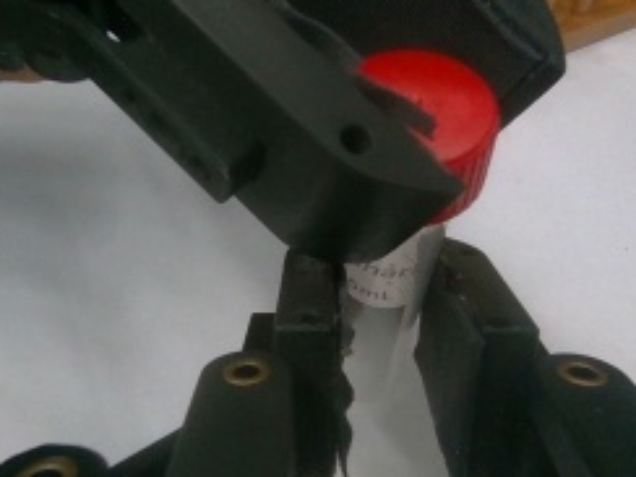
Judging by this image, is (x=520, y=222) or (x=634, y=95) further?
(x=634, y=95)

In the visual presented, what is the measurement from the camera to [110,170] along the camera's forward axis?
0.932 feet

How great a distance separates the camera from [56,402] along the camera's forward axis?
21.2 cm

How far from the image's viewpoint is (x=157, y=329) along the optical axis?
0.750ft

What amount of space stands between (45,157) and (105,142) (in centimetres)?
3.1

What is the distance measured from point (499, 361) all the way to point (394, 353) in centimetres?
2.8

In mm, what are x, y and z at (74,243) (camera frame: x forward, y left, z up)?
(257, 110, -3)

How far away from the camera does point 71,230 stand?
0.262 meters

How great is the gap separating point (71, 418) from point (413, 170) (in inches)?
7.57

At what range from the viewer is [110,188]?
0.908 ft

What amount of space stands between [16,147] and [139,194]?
0.261ft

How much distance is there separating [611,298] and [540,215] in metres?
0.048

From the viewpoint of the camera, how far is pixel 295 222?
0.249 feet

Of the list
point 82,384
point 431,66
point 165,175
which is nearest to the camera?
point 431,66

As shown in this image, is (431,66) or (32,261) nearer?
(431,66)

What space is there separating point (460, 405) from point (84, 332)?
7.42 inches

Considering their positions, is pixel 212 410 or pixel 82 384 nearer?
pixel 212 410

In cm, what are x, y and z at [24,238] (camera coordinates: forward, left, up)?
(26.1, 13.5, 0.0)

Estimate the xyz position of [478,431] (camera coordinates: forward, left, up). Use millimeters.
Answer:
(79, -23, -27)

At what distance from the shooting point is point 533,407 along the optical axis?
0.073m

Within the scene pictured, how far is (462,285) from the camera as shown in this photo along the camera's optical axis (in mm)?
86

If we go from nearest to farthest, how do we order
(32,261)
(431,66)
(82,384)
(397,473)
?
(431,66) → (397,473) → (82,384) → (32,261)

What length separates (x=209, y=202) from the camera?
0.268 meters
